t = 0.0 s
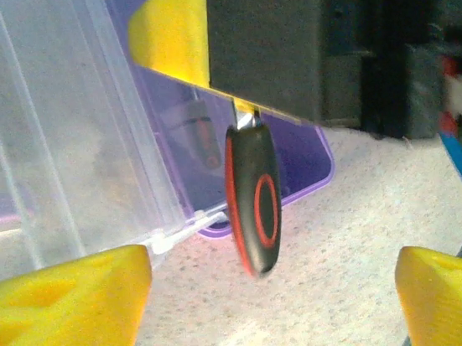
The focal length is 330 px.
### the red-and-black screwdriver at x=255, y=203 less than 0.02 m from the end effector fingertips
No

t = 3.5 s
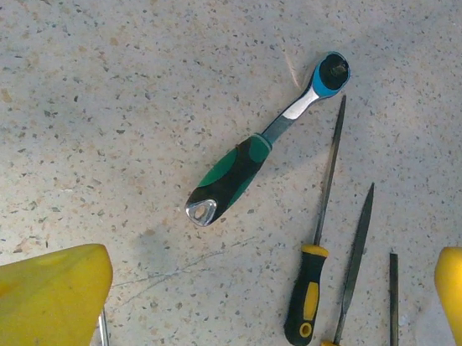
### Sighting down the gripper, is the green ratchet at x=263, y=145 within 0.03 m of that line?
Yes

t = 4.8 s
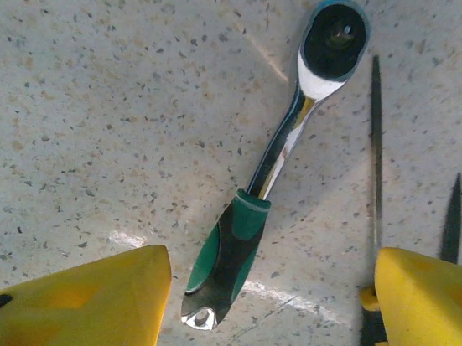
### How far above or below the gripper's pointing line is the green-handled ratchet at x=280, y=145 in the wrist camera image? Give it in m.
0.008 up

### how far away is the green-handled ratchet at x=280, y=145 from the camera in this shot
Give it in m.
0.142

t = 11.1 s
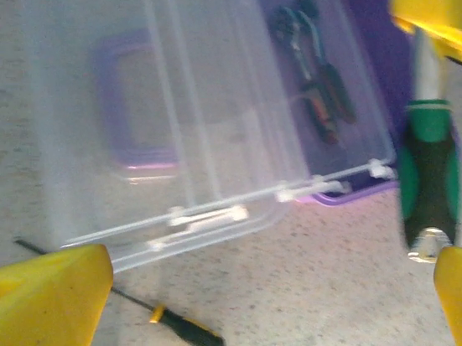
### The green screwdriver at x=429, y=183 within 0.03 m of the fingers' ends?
No

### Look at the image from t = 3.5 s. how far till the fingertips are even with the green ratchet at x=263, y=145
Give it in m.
0.111

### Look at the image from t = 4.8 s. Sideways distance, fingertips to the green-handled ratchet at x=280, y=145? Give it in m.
0.003 right

